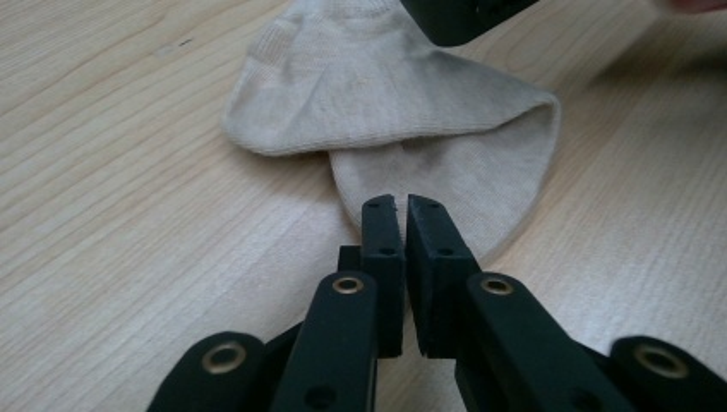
- The sock at pixel column 395, row 103 from the spot at pixel column 204, row 121, distance (cm)? No need to be exact.
= 7
- If you measured from the camera, would the spot at pixel column 352, row 237 or the spot at pixel column 204, row 121 be closer?
= spot at pixel column 352, row 237
- Measure how far the spot at pixel column 633, row 330 and the spot at pixel column 374, row 155 are from each other. Use cm. No need to be exact.
= 9
- between the sock at pixel column 395, row 103 and the spot at pixel column 453, row 309 which is further from camera
= sock at pixel column 395, row 103
- closer one? the spot at pixel column 635, row 153 / the spot at pixel column 374, row 155
= spot at pixel column 374, row 155
- Estimate the distance from the camera to the spot at pixel column 571, row 196. Use cm. No need to be exact.
= 12
- the depth at the spot at pixel column 633, row 330 (cm)? No need to be exact.
= 10
- dist the spot at pixel column 571, row 196 to the spot at pixel column 453, row 309 (cm)? No need to be exact.
= 8
